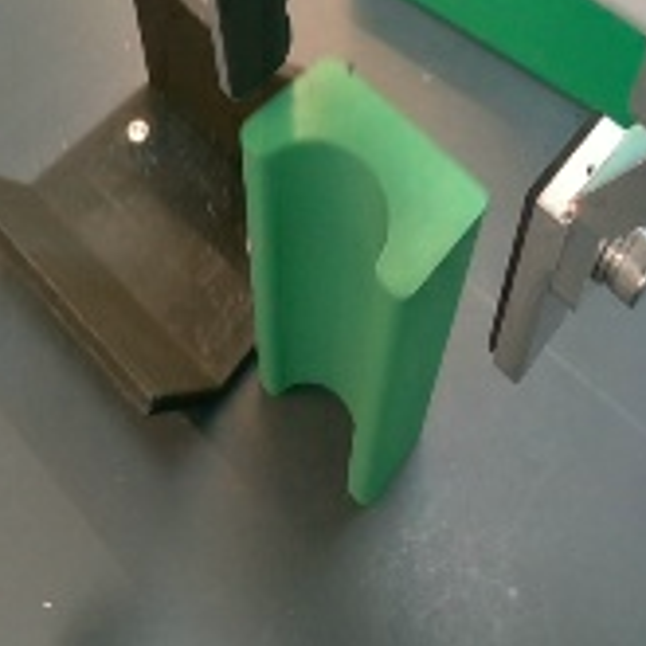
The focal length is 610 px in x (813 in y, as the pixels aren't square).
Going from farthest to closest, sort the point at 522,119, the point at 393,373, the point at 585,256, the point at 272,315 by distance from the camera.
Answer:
the point at 522,119 > the point at 272,315 > the point at 393,373 > the point at 585,256

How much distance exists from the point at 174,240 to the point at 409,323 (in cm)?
14.4

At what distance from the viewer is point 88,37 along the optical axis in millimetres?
328

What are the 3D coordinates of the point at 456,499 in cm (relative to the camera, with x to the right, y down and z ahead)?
(5.0, 4.9, 22.7)

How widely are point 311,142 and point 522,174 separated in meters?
0.168

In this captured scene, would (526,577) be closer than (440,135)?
Yes

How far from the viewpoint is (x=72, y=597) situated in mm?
210

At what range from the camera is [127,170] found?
0.916ft

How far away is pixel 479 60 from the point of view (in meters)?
0.330

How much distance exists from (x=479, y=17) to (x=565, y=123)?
0.065 metres

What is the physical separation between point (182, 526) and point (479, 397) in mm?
120

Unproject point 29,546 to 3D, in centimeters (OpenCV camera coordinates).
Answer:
(-10.2, 5.8, 21.7)

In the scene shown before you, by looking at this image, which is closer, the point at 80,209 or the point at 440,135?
the point at 80,209

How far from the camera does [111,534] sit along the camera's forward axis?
21.9cm

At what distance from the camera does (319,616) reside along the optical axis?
209 millimetres

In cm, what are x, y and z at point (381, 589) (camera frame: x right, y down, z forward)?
(2.1, 6.9, 21.3)

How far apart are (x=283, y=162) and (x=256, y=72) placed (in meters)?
0.019

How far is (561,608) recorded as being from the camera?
211 millimetres

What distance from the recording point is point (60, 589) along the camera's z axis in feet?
0.692

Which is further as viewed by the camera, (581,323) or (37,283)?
(581,323)

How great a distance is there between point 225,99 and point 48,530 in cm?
14.5

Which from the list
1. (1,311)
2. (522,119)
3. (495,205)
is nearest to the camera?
(1,311)

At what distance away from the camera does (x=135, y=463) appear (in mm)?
230
